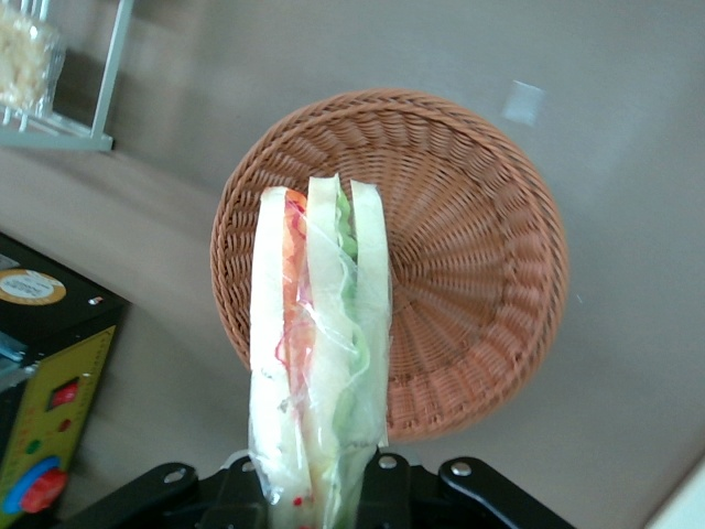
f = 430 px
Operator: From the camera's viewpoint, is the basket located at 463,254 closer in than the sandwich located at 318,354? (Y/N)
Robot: N
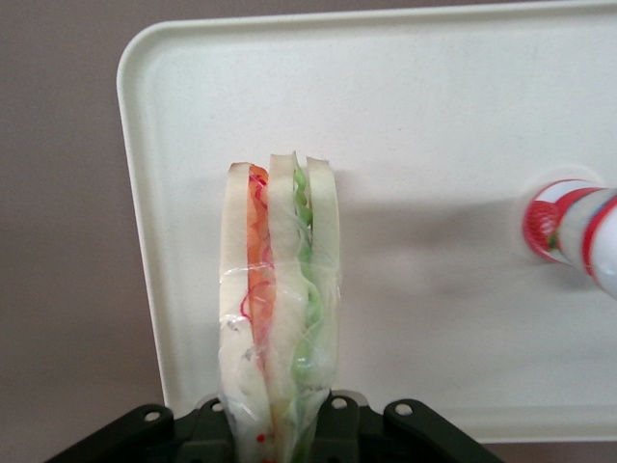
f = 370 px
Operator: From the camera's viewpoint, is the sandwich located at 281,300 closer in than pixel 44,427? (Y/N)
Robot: Y
